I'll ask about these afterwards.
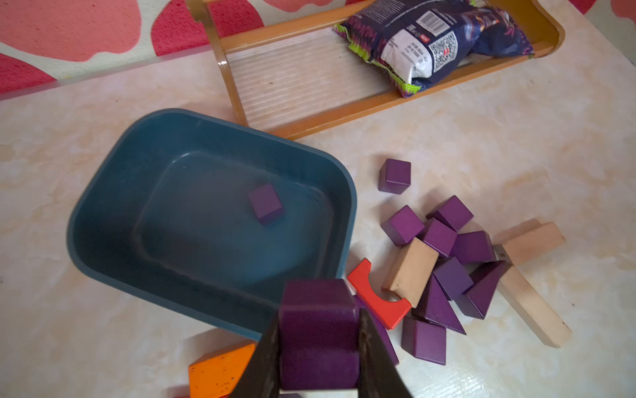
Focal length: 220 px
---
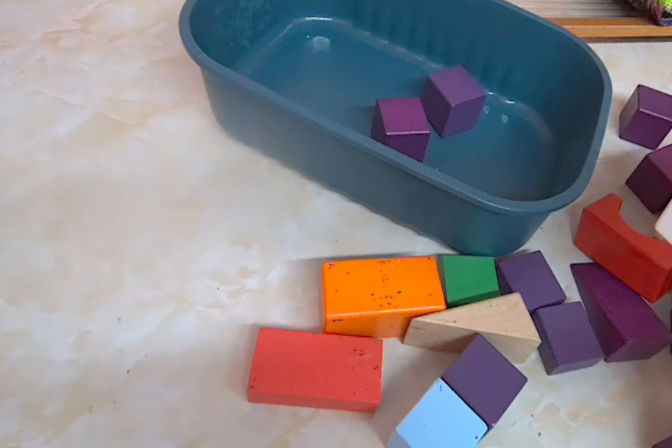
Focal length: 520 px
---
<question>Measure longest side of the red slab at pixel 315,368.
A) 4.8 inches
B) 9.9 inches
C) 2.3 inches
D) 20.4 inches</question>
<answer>C) 2.3 inches</answer>
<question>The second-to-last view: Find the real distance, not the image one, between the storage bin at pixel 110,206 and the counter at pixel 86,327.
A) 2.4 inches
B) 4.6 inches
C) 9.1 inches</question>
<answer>B) 4.6 inches</answer>
